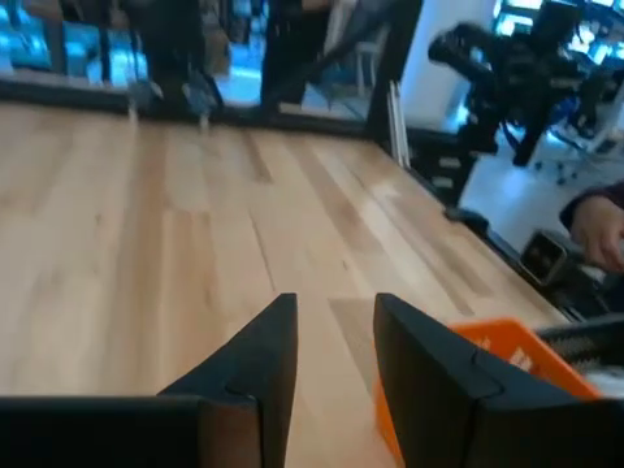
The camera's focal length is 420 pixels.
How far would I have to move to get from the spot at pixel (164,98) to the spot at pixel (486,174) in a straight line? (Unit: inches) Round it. 152 in
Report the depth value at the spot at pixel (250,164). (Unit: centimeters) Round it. 59 cm
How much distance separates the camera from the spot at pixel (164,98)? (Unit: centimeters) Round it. 66 cm
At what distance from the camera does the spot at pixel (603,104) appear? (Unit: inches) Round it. 28 in
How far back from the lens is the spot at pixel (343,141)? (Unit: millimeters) 780 mm
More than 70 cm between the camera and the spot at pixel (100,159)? no
